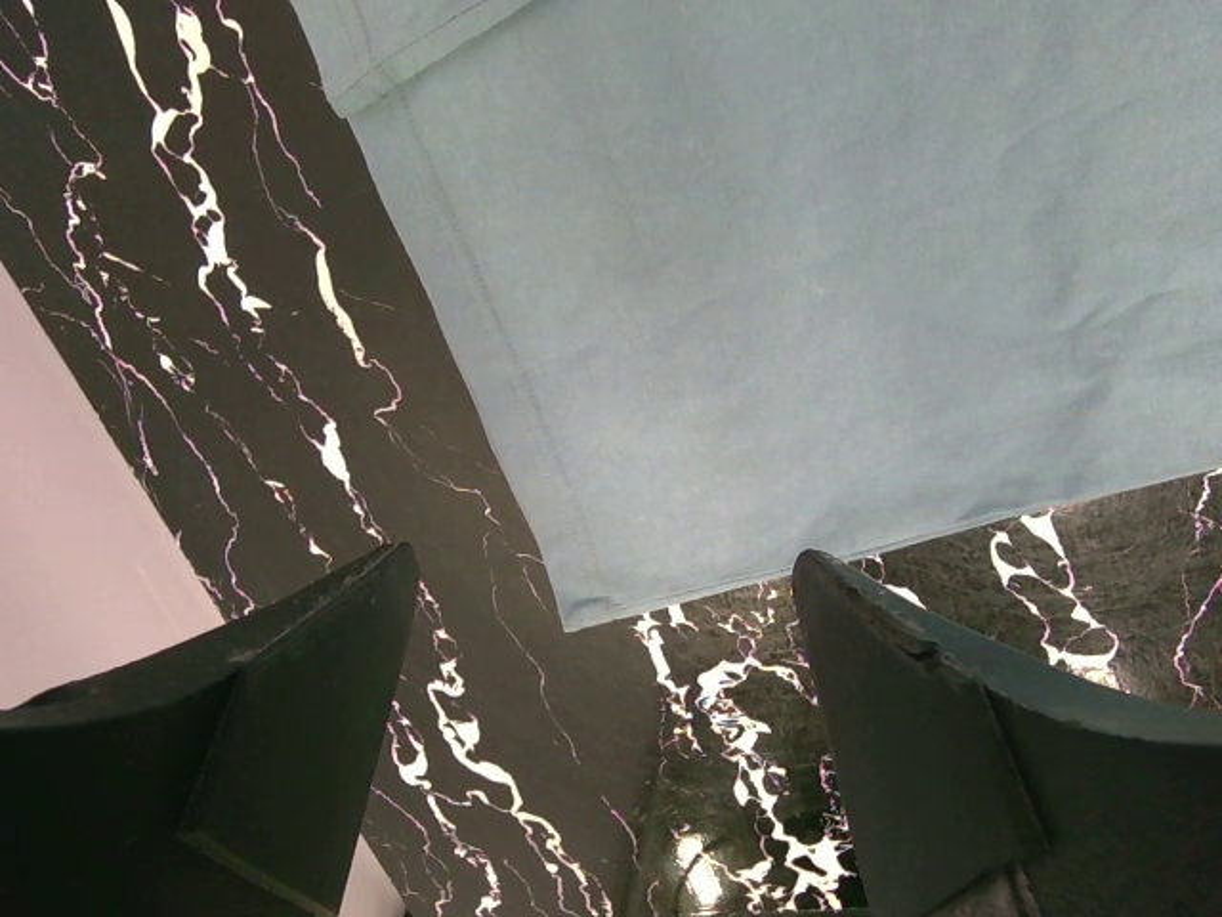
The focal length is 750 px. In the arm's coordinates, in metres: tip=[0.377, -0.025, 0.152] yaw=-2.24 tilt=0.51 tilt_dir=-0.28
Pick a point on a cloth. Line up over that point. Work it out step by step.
Cloth: at (850, 277)
Where the gripper would land: (687, 374)
Error right in the picture ≈ 0.054 m
Error up in the picture ≈ 0.039 m
Picture right, in the arm's axes = (cos(yaw), sin(yaw)) = (cos(-2.24), sin(-2.24)) = (-0.620, -0.784)
Picture up, in the arm's axes = (-sin(yaw), cos(yaw)) = (0.784, -0.620)
Move = error right * picture right + error up * picture up = 0.054 * (-0.620, -0.784) + 0.039 * (0.784, -0.620) = (-0.003, -0.067) m
Target = tip + move = (0.377, -0.025) + (-0.003, -0.067) = (0.374, -0.092) m
Length of the move = sqrt((-0.003)^2 + (-0.067)^2) = 0.067 m
Lined up before the move (within 0.02 m)? 0.067 >= 0.02, so no
